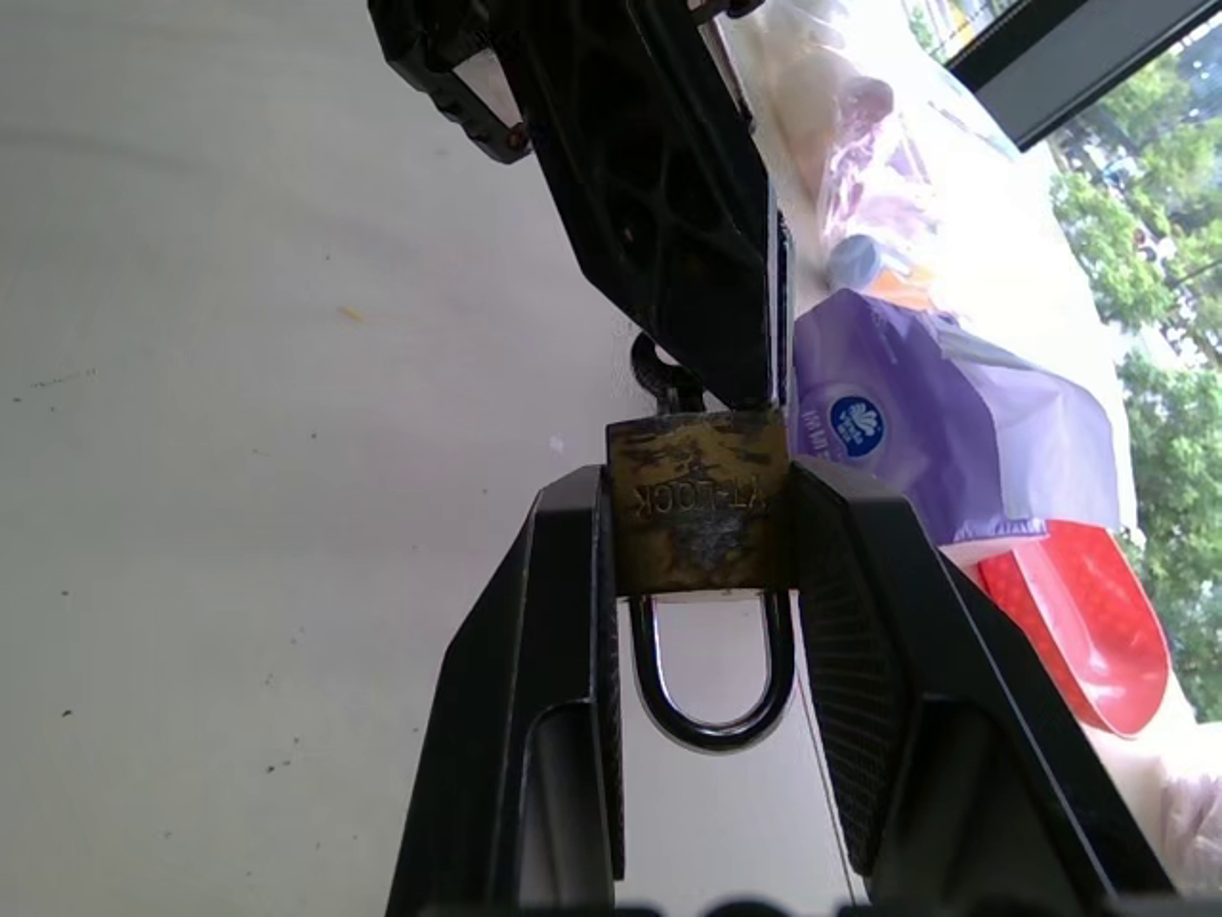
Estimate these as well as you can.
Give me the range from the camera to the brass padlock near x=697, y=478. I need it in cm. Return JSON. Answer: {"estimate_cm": 9.7}
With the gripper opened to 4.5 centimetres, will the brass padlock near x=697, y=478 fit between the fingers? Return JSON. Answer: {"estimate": true}
